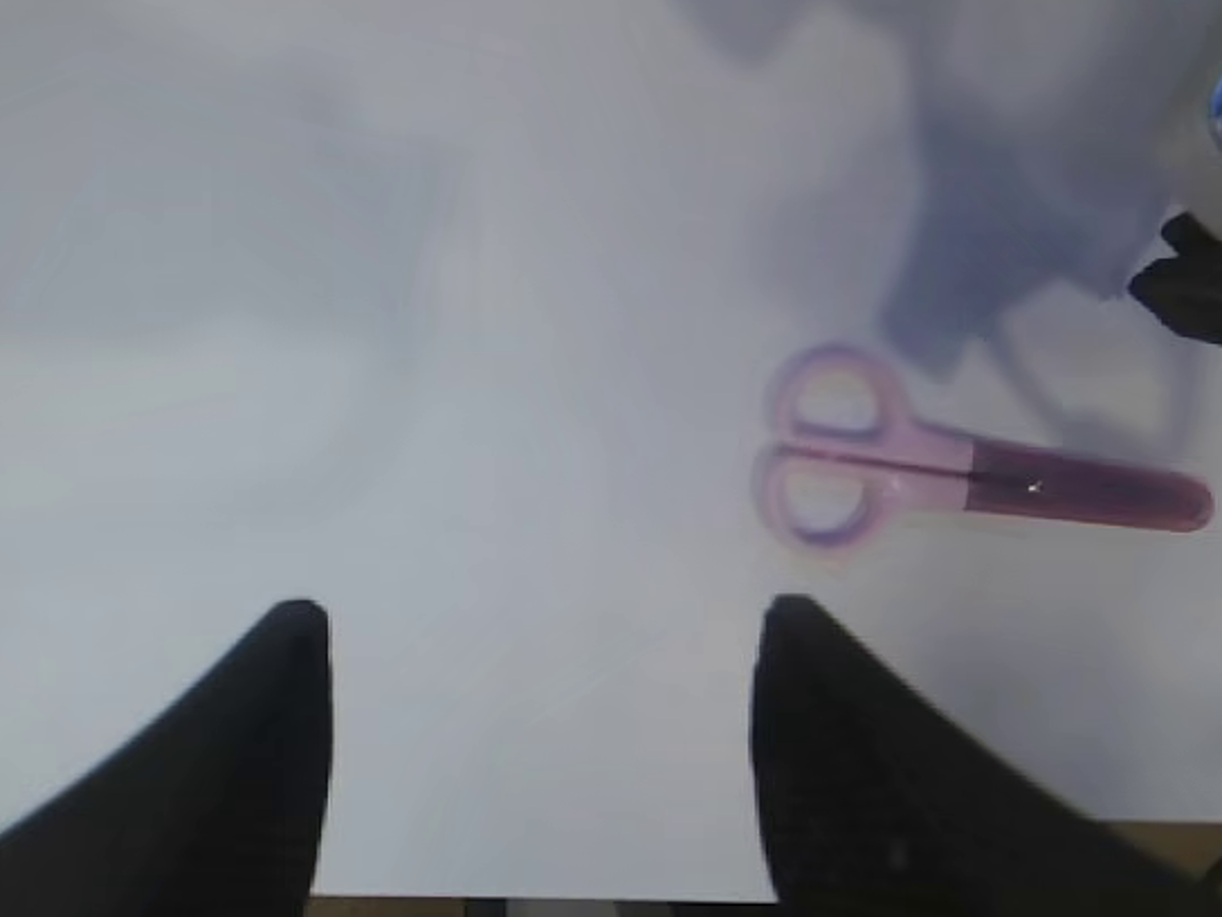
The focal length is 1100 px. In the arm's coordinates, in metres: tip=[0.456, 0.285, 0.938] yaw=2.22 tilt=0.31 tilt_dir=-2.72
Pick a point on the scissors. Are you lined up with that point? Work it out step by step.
Scissors: pixel (910, 466)
Where the gripper would land: (490, 475)
Offset right in the image ≈ 0.114 m
Offset up in the image ≈ 0.003 m
Image right, in the arm's axes = (cos(yaw), sin(yaw)) = (cos(2.22), sin(2.22)) = (-0.605, 0.797)
Image up, in the arm's axes = (-sin(yaw), cos(yaw)) = (-0.797, -0.605)
Move = offset right * image right + offset up * image up = 0.114 * (-0.605, 0.797) + 0.003 * (-0.797, -0.605) = (-0.071, 0.089) m
New position = tip + move = (0.456, 0.285) + (-0.071, 0.089) = (0.385, 0.374) m
Distance to move = sqrt((-0.071)^2 + 0.089^2) = 0.114 m
Lined up (within 0.02 m)? 0.114 >= 0.02, so no
